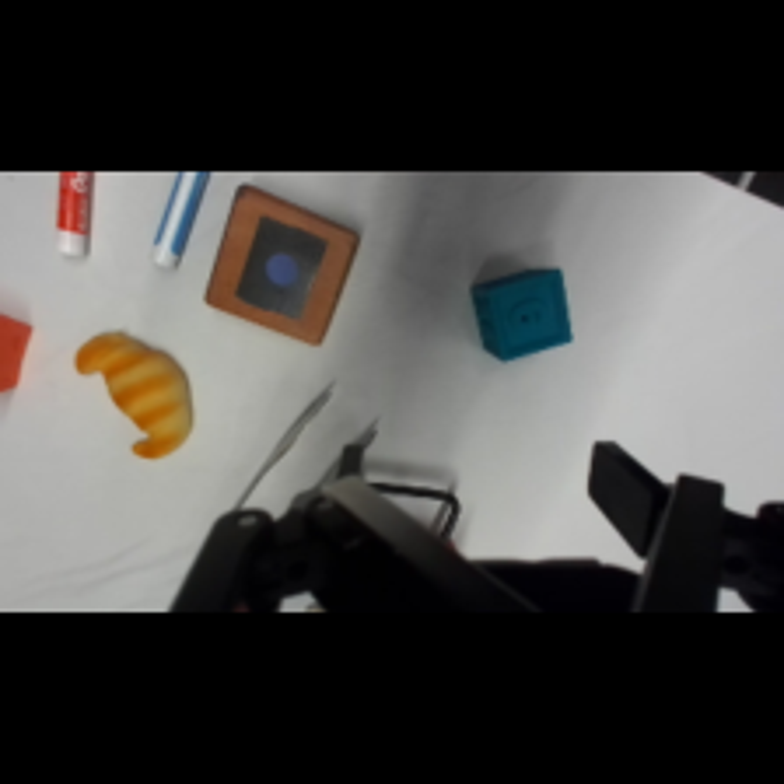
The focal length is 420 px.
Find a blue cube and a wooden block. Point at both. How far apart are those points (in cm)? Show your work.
Blue cube: pixel (523, 313), depth ≈ 31.6 cm
Wooden block: pixel (285, 267), depth ≈ 30.7 cm
Difference across the image ≈ 17.8 cm
Depth difference = 31.6 - 30.7 = 0.9 cm
Straight-line distance = sqrt(difference across the image^2 + depth difference^2) = sqrt(17.8^2 + 0.9^2) = 17.8 cm
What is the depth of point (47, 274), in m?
0.329
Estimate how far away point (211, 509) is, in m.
0.394
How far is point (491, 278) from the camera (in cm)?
35.7
